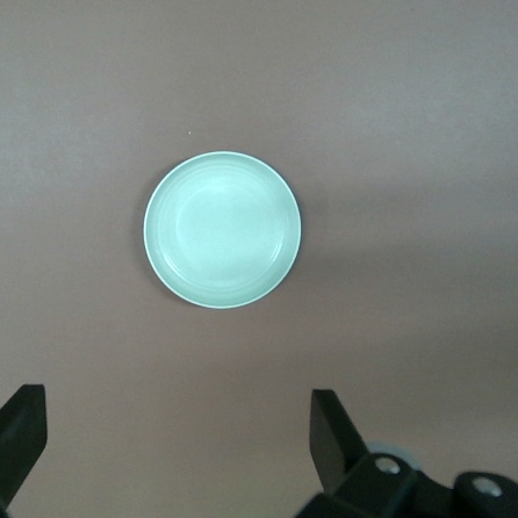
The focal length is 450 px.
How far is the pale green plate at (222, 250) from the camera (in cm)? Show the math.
Physical size: about 18.1 cm
Opposite edges: (222, 152), (222, 308)
Apparent size = 308 - 152 = 156 px
Depth = focal length * physical size / apparent size = 450 * 18.1 / 156 = 52.2 cm
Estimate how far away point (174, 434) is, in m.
0.572
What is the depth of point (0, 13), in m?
0.495
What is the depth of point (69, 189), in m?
0.526
